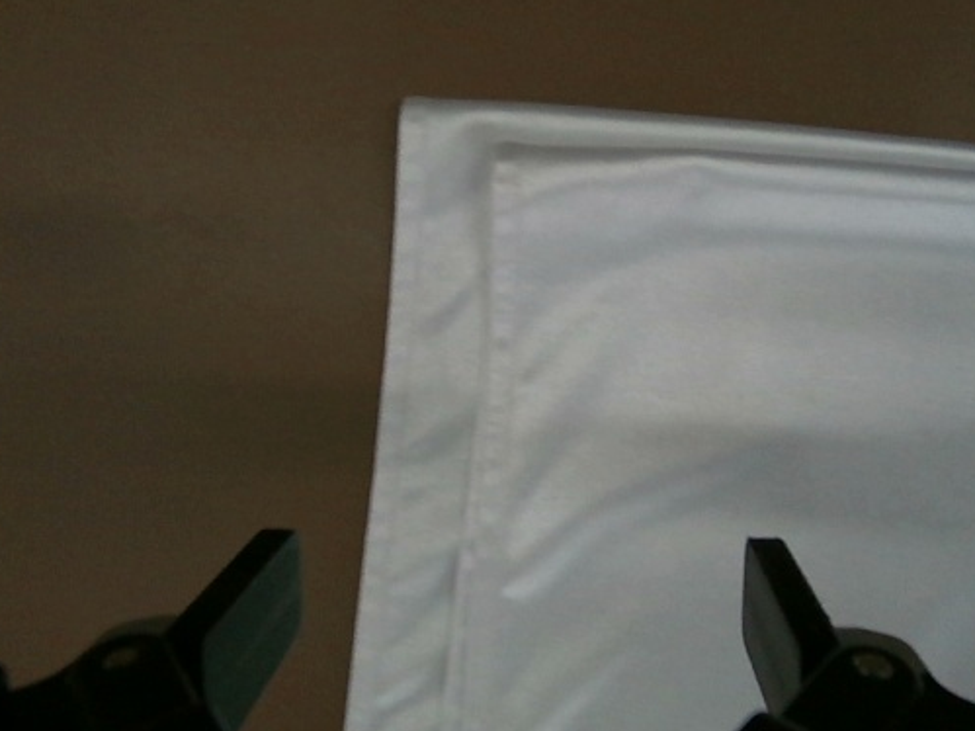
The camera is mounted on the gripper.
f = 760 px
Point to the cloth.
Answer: 798,395
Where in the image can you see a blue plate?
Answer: I'd need a view that shows the blue plate, and this one doesn't.
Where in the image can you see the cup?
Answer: No cup in view, so I can't say.
